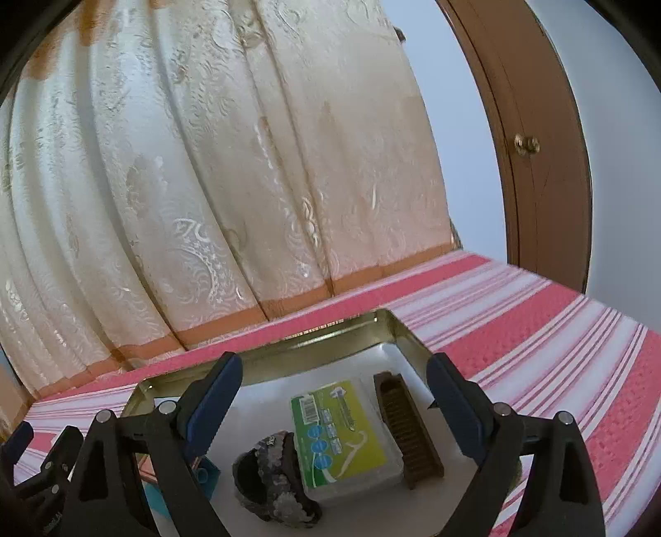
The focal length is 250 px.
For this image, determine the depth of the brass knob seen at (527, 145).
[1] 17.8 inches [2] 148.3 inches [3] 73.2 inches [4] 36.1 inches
[1]
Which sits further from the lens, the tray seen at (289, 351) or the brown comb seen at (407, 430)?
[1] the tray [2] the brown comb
[1]
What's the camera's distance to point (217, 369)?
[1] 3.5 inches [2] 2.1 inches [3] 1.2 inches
[1]
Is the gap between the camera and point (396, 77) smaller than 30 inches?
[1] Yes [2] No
[1]
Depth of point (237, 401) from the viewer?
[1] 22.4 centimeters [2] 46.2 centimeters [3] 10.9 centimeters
[1]
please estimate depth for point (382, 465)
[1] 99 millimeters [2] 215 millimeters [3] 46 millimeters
[1]
